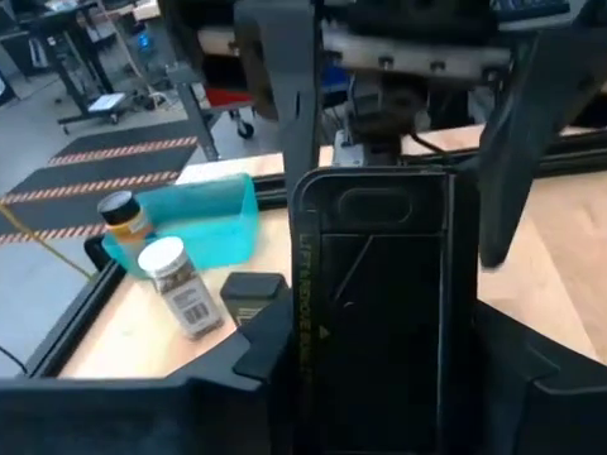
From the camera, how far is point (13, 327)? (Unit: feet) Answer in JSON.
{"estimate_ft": 6.3}

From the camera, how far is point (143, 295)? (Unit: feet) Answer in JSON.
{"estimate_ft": 1.8}

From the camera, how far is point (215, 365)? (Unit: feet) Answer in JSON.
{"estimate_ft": 0.2}

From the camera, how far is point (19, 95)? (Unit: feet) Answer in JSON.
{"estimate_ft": 17.5}

